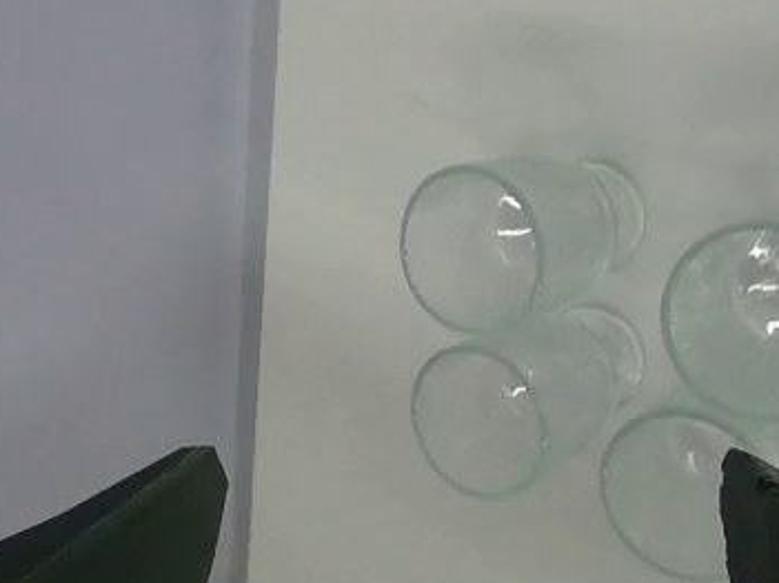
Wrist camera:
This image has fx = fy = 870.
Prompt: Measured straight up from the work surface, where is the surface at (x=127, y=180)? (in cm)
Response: Its height is 7.8 centimeters.

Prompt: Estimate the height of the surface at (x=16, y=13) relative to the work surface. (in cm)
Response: It's 13.9 centimeters up.

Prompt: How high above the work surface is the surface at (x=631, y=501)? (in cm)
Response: It's 10.7 centimeters up.

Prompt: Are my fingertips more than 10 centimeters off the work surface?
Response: Yes.

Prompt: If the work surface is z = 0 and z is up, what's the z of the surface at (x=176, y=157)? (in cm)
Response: Its height is 4.3 centimeters.

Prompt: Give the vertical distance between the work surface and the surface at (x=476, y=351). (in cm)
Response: It's 11.1 centimeters up.

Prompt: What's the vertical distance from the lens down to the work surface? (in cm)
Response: The camera is at 39.3 centimeters.

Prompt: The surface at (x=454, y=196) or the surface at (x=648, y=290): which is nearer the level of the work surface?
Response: It's the surface at (x=648, y=290).

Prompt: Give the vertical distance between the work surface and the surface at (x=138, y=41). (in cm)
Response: It's 6.9 centimeters up.

